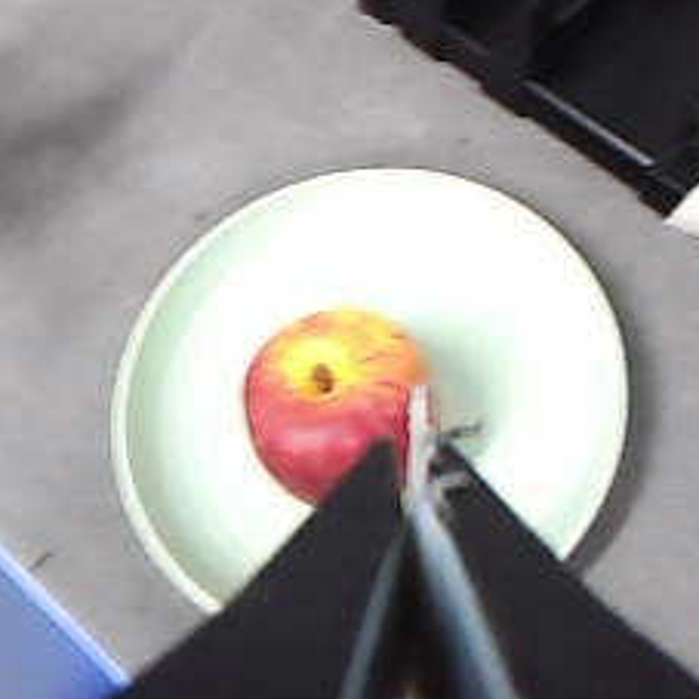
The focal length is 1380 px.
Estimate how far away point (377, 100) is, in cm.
63.9
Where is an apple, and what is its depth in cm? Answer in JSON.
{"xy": [334, 380], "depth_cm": 50.7}
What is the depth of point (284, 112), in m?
0.641
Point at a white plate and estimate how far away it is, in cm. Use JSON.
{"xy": [503, 306], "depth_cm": 57.4}
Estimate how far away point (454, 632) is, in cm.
9.9
